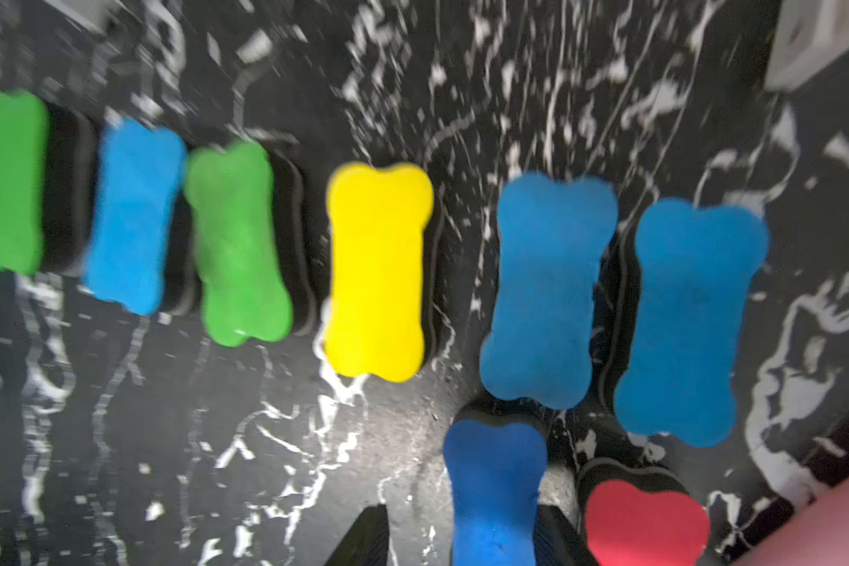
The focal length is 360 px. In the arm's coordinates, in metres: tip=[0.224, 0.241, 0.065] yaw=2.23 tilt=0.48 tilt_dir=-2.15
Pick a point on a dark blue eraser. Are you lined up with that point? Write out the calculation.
Dark blue eraser: pixel (494, 527)
Going straight down, the gripper lands at: (475, 488)
Gap right in the picture: about 0.007 m
Gap up in the picture: about -0.013 m
Picture right, in the arm's axes = (cos(yaw), sin(yaw)) = (cos(2.23), sin(2.23)) = (-0.612, 0.790)
Picture up, in the arm's axes = (-sin(yaw), cos(yaw)) = (-0.790, -0.612)
Move = gap right * picture right + gap up * picture up = 0.007 * (-0.612, 0.790) + (-0.013) * (-0.790, -0.612) = (0.006, 0.013) m
New position = tip + move = (0.224, 0.241) + (0.006, 0.013) = (0.230, 0.254) m
Length of the move = sqrt(0.006^2 + 0.013^2) = 0.014 m
Lined up (within 0.02 m)? 0.014 < 0.02, so yes
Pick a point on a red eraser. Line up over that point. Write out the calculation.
Red eraser: pixel (642, 548)
Going straight down, the gripper lands at: (475, 488)
Gap right in the picture: about 0.055 m
Gap up in the picture: about -0.019 m
Picture right, in the arm's axes = (cos(yaw), sin(yaw)) = (cos(2.23), sin(2.23)) = (-0.612, 0.790)
Picture up, in the arm's axes = (-sin(yaw), cos(yaw)) = (-0.790, -0.612)
Move = gap right * picture right + gap up * picture up = 0.055 * (-0.612, 0.790) + (-0.019) * (-0.790, -0.612) = (-0.019, 0.055) m
New position = tip + move = (0.224, 0.241) + (-0.019, 0.055) = (0.205, 0.296) m
Length of the move = sqrt((-0.019)^2 + 0.055^2) = 0.058 m
Lined up before the move (within 0.02 m)? 0.058 >= 0.02, so no
